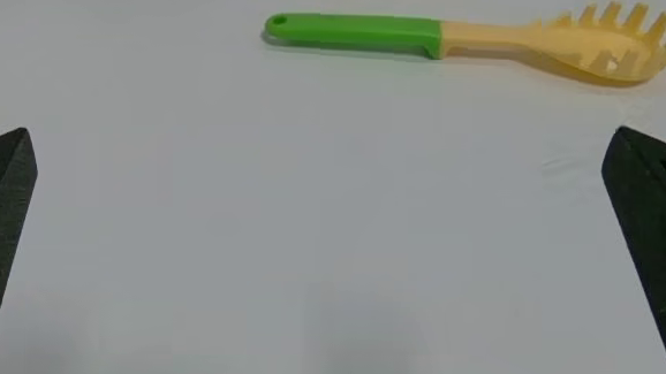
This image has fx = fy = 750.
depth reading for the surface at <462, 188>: 29.3 centimeters
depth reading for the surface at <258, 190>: 28.5 centimeters
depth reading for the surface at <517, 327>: 25.7 centimeters
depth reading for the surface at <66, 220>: 27.0 centimeters
